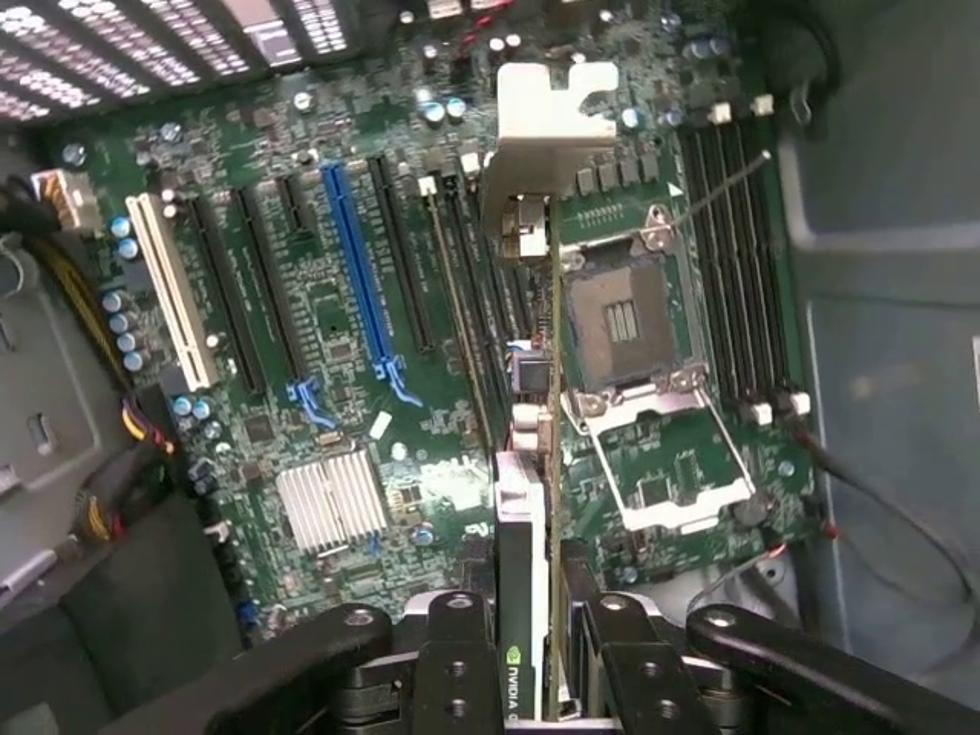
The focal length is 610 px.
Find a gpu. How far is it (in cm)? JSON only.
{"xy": [519, 519], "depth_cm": 13.6}
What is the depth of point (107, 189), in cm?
26.2
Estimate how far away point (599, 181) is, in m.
0.280
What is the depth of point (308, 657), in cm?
8.8
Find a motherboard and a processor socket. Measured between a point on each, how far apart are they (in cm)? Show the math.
Motherboard: at (352, 385), depth ≈ 28.8 cm
Processor socket: at (620, 322), depth ≈ 29.7 cm
Difference in the image plane ≈ 13.3 cm
Depth difference = 29.7 − 28.8 = 0.9 cm
Total distance = √(difference in the image plane² + depth difference²) = √(13.3² + 0.9²) = 13.3 cm
